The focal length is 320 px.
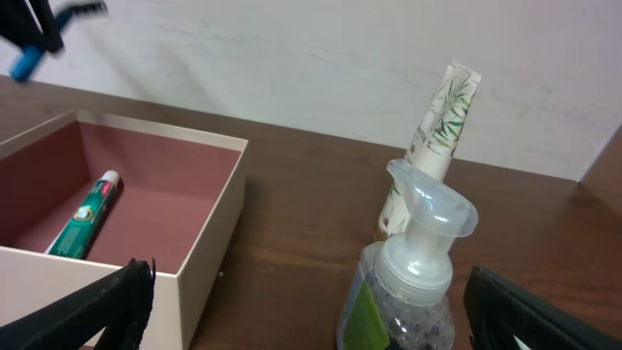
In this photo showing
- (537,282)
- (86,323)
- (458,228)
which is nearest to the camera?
(86,323)

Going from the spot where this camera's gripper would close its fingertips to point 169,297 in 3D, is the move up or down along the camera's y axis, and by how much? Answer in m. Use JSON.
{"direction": "down", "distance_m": 0.039}

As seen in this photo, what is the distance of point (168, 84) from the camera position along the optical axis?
588mm

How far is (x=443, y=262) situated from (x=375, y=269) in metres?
0.036

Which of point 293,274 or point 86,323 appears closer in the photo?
point 86,323

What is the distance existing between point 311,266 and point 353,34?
1.288ft

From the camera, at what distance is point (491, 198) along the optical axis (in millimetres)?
509

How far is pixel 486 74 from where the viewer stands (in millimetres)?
546

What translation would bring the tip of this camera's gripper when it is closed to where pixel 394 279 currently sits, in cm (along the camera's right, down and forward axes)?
(4.5, 2.0, 6.8)

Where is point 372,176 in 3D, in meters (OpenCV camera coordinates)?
(0.103, 0.005, 0.506)

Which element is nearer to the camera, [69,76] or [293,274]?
[293,274]

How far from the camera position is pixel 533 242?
1.393 ft

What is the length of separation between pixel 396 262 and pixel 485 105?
524mm

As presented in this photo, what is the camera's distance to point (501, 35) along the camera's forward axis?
1.688 feet

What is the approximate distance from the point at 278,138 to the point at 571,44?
51.4 centimetres

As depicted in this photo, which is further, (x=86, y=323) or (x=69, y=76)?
(x=69, y=76)

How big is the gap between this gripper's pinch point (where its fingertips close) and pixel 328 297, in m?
0.216

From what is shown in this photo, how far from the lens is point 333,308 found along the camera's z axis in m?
0.285

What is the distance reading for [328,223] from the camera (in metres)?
0.388

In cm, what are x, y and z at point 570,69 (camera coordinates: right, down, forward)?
(44.9, -17.8, 53.5)

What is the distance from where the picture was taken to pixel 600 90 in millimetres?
550

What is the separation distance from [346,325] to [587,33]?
0.613 m

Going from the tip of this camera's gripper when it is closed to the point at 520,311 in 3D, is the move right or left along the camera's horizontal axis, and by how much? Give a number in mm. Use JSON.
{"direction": "right", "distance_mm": 49}

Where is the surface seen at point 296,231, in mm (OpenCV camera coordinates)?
(-13, 67, 364)

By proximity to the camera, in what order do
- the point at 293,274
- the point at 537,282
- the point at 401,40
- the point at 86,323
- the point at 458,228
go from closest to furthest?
the point at 86,323, the point at 458,228, the point at 293,274, the point at 537,282, the point at 401,40

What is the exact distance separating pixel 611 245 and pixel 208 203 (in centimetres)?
56.6

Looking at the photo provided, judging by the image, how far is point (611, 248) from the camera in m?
0.446
